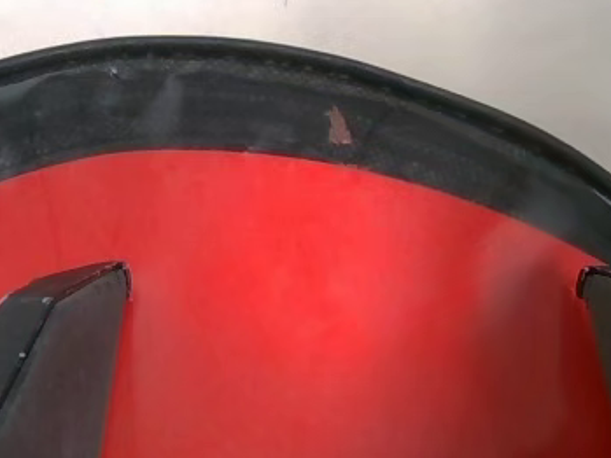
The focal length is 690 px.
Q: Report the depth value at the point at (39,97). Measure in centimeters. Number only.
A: 11.7
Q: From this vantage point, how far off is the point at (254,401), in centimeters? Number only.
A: 9.9
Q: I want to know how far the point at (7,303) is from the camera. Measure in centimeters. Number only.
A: 7.7
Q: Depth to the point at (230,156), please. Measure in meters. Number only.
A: 0.119
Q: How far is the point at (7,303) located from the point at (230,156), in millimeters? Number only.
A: 51
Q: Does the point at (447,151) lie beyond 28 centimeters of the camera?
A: No.
